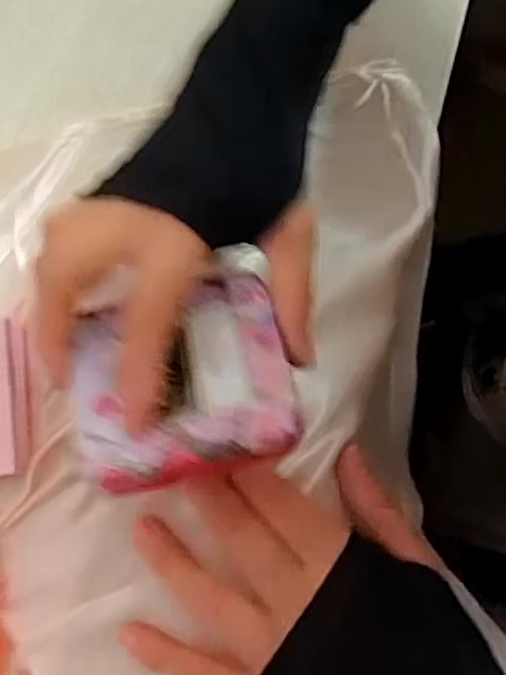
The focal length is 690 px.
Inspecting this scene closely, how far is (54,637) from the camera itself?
0.961ft

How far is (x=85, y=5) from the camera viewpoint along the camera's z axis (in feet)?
1.34

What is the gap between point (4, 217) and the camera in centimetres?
34.7

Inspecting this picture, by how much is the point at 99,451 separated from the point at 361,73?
281 mm

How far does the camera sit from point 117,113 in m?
0.39

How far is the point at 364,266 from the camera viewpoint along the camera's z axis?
0.36m

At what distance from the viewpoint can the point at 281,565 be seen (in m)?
0.29

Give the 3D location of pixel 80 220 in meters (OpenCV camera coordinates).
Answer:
(-0.070, -0.048, 0.267)

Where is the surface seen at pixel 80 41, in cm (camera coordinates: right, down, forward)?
(-11.0, -18.8, 40.4)

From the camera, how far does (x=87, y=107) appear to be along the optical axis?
38.5 cm

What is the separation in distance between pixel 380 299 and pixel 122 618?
193 millimetres

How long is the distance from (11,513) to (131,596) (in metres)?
0.06

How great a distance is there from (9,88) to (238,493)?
27.0 centimetres

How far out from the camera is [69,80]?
0.39 m

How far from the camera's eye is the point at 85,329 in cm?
27.9

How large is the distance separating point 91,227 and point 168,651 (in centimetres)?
17.1

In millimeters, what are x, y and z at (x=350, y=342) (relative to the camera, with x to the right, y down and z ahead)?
(46, 0, 345)

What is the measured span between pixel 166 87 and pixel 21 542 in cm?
26.0
